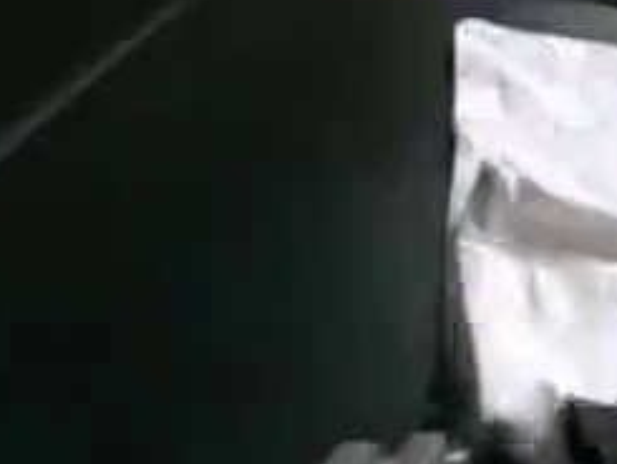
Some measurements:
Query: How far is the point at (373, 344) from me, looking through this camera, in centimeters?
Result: 26.4 cm
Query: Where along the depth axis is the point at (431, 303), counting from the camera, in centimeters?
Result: 28.2 cm
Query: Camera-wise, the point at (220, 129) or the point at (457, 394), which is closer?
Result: The point at (457, 394)
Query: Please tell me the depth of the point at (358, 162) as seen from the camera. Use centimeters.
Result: 36.3 cm
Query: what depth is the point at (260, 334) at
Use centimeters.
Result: 26.7 cm
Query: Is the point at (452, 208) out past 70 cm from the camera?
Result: No
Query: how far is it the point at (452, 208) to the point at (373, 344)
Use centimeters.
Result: 8.7 cm
